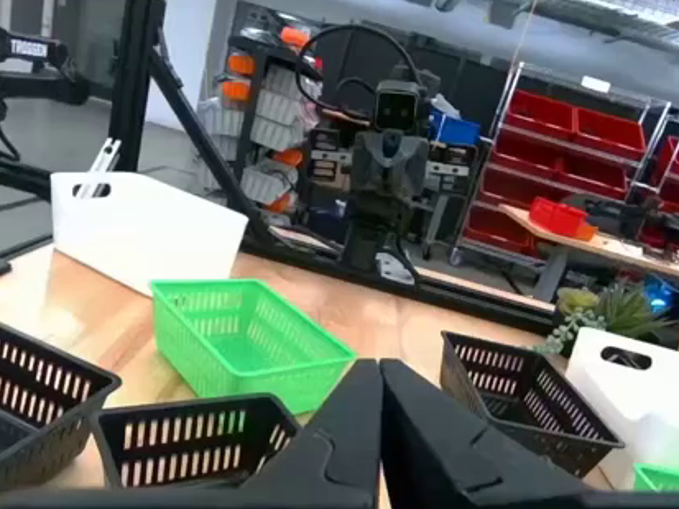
- If you stood opposite the camera facing the lens, which side is the white basket located at [148, 233] on, right or left?
- Right.
- With x increasing rightward, is the step dx from the white basket located at [148, 233] to the image centre positive?
- Yes.
